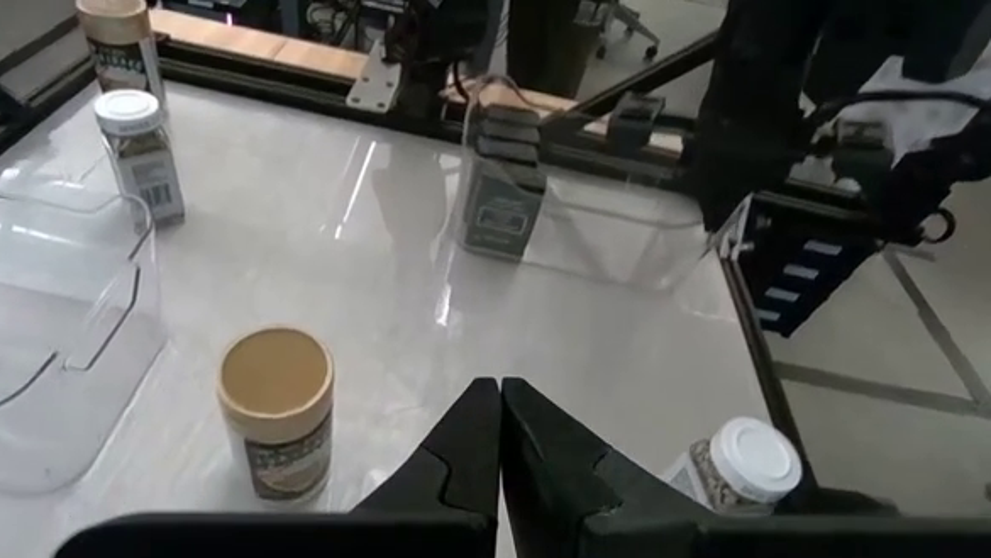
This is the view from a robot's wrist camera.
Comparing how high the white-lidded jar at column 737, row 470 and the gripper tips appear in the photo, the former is lower.
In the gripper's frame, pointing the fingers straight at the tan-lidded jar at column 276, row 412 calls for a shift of 10.0 cm to the left and 8.9 cm down.
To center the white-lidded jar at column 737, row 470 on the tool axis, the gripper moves 13.9 cm to the right and 12.2 cm down.
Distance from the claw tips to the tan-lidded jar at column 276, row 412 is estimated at 19.9 cm.
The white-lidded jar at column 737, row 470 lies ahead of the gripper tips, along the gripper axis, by 14.5 cm.
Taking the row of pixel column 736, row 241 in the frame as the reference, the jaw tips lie below it.
